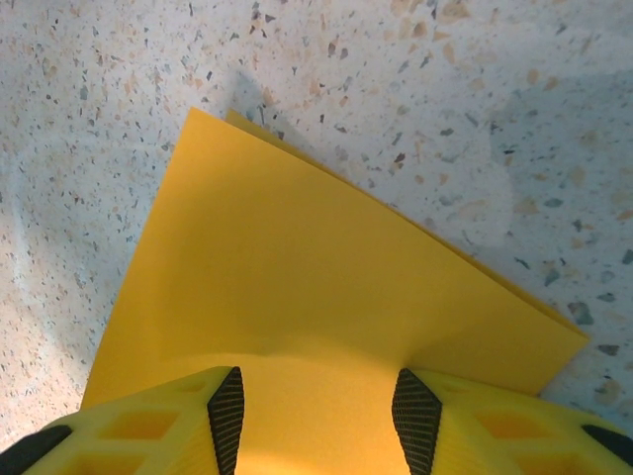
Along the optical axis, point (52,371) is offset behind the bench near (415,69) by 11.0 centimeters.
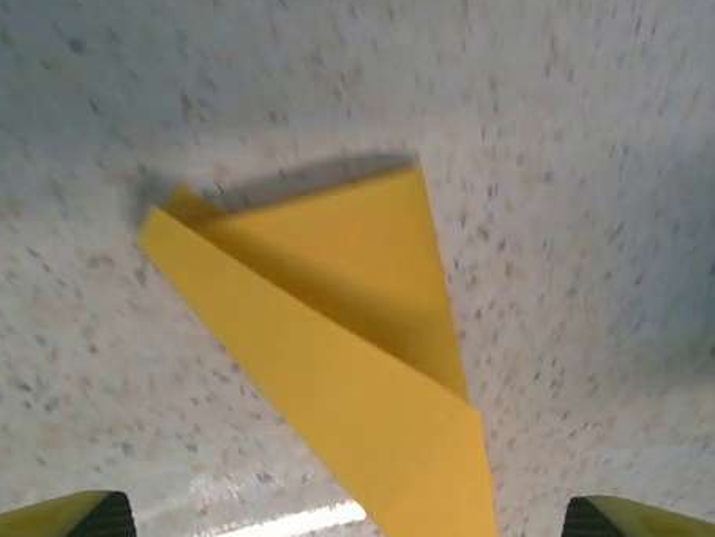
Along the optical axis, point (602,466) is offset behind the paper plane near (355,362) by 5.4 centimeters.
